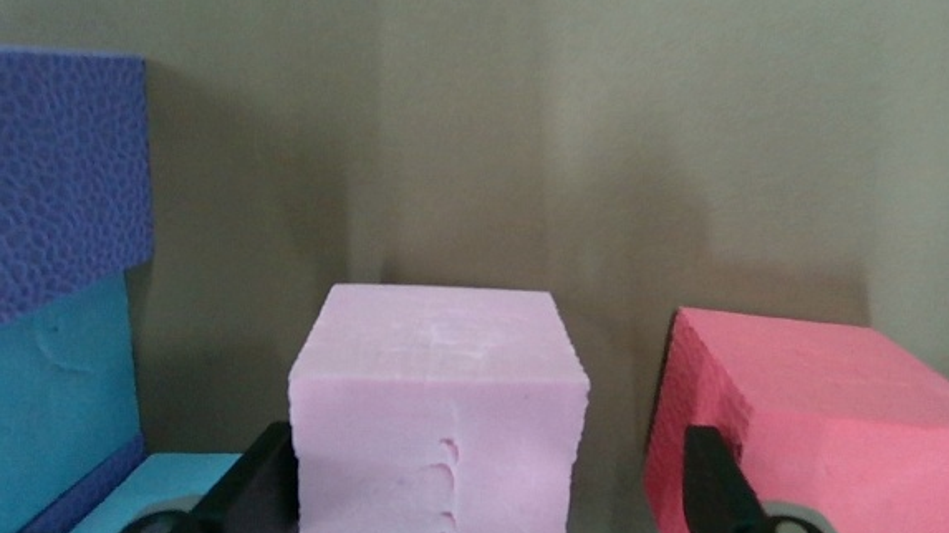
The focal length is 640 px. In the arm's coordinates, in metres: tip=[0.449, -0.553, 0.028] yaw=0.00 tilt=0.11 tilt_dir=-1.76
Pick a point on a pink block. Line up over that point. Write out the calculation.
Pink block: pixel (441, 451)
Spot straight below the gripper: (495, 461)
Offset right in the image ≈ -0.008 m
Offset up in the image ≈ 0.021 m
Image right, in the arm's axes = (cos(yaw), sin(yaw)) = (cos(0.00), sin(0.00)) = (1.000, 0.000)
Image up, in the arm's axes = (-sin(yaw), cos(yaw)) = (0.000, 1.000)
Move = offset right · image right + offset up · image up = -0.008 · (1.000, 0.000) + 0.021 · (0.000, 1.000) = (-0.008, 0.021) m
New position = tip + move = (0.449, -0.553) + (-0.008, 0.021) = (0.441, -0.532) m
Distance to move = √((-0.008)² + 0.021²) = 0.022 m
Lined up before the move (within 0.02 m)? 0.022 ≥ 0.02, so no
